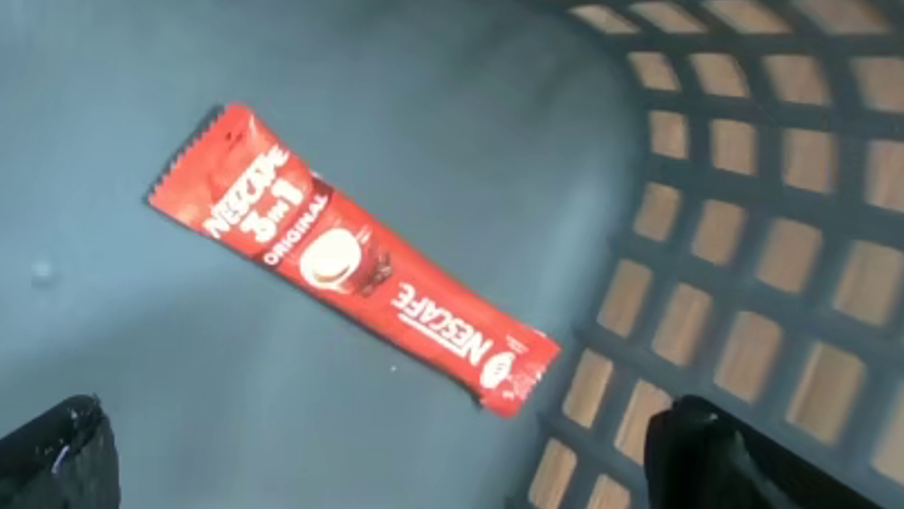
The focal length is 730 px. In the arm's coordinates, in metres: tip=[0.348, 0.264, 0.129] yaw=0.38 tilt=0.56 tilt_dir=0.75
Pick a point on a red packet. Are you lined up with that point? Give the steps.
Red packet: at (238, 189)
Going straight down, the gripper lands at: (173, 211)
Gap right in the picture ≈ 0.016 m
Gap up in the picture ≈ 0.004 m
Picture right, in the arm's axes = (cos(yaw), sin(yaw)) = (cos(0.38), sin(0.38)) = (0.929, 0.371)
Picture up, in the arm's axes = (-sin(yaw), cos(yaw)) = (-0.371, 0.929)
Move = gap right · picture right + gap up · picture up = 0.016 · (0.929, 0.371) + 0.004 · (-0.371, 0.929) = (0.013, 0.010) m
New position = tip + move = (0.348, 0.264) + (0.013, 0.010) = (0.361, 0.274) m
Distance to move = √(0.013² + 0.010²) = 0.016 m
Lined up (within 0.02 m)? 0.016 < 0.02, so yes
